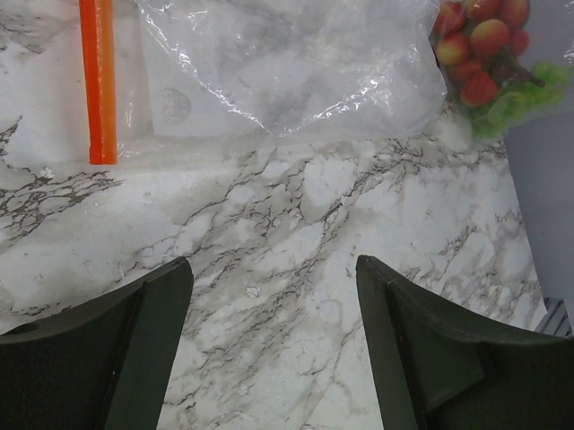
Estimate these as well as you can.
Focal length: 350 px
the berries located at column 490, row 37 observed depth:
400 mm.
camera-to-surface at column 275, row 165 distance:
281 mm.
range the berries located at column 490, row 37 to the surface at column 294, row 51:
253 mm.
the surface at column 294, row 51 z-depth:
306 mm.
